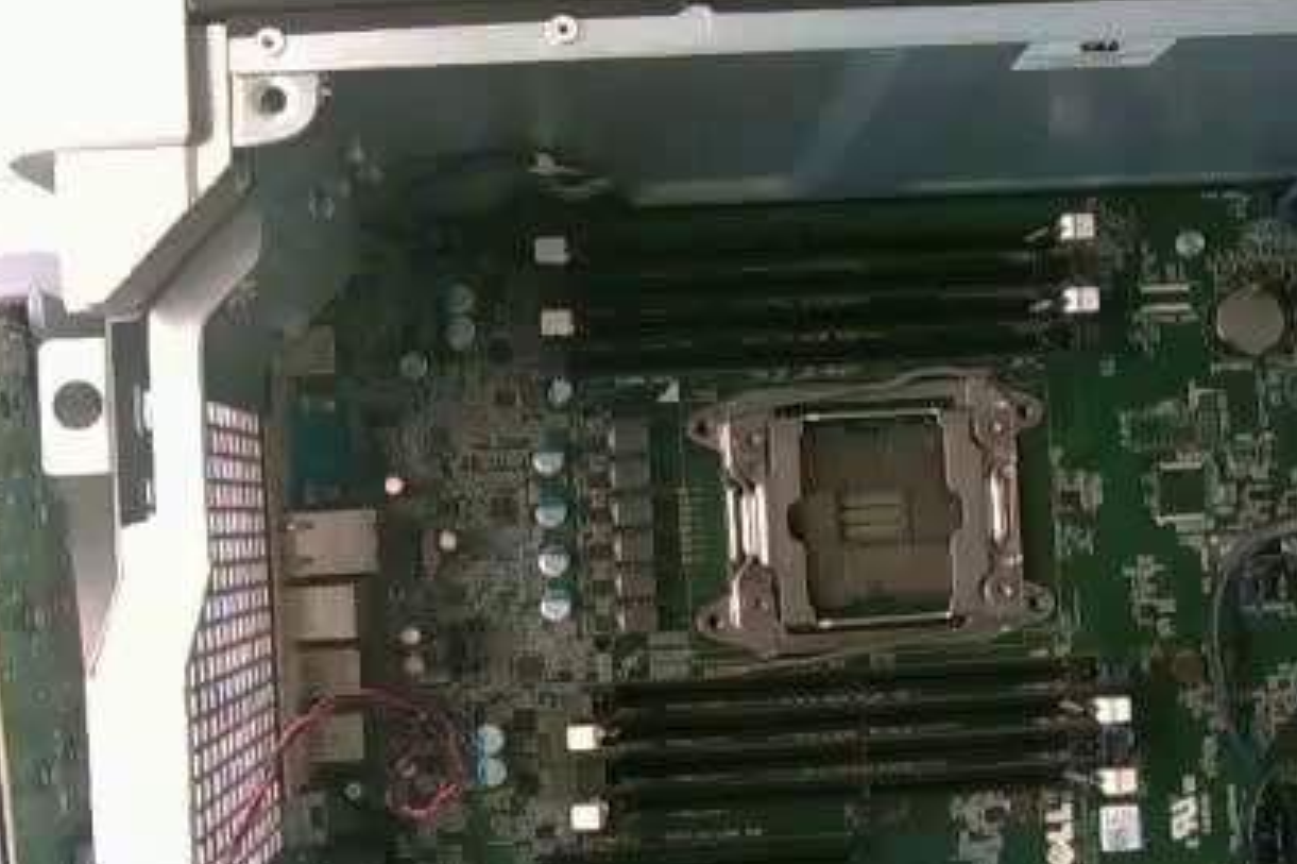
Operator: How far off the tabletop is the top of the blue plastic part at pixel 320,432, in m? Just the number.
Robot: 0.030
